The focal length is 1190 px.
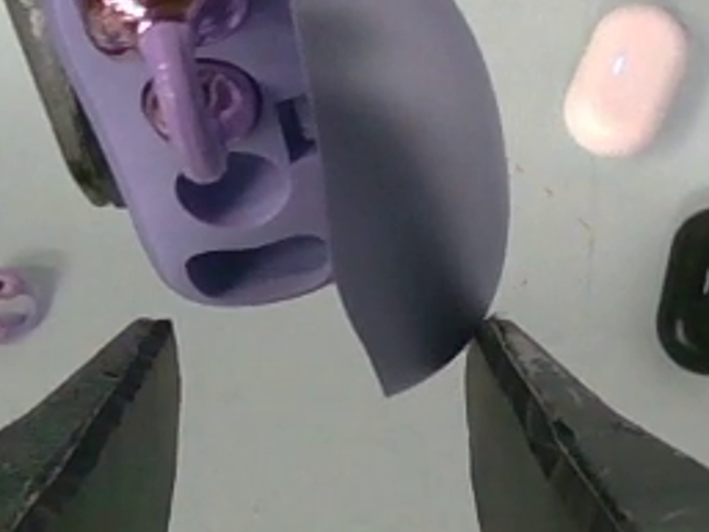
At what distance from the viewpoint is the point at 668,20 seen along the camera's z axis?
0.483 meters

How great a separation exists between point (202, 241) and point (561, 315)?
361 mm

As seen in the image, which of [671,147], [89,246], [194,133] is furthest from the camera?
[671,147]

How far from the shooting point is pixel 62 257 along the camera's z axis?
1.515ft

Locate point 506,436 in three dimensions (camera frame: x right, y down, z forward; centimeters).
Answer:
(1.4, 1.6, 11.1)

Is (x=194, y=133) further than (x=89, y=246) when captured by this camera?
No

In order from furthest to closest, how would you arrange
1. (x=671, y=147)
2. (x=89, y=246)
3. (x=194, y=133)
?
(x=671, y=147)
(x=89, y=246)
(x=194, y=133)

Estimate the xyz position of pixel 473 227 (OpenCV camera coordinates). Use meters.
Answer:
(0.012, -0.004, 0.118)

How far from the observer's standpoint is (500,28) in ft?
1.630

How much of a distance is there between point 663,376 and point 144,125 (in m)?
0.390

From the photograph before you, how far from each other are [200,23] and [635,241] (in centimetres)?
39.7

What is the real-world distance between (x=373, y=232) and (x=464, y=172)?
0.011 metres

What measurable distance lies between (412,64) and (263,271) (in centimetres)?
3.8

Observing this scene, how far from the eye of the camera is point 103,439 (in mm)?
101

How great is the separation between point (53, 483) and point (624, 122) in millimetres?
415

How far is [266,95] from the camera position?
0.394 feet

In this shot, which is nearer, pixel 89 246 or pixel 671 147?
pixel 89 246

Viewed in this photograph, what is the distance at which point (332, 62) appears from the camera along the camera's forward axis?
107 mm

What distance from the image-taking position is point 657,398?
1.570 ft

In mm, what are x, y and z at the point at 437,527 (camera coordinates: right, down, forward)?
(31, 100, 461)

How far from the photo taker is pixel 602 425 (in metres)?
0.106

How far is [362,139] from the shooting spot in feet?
0.355
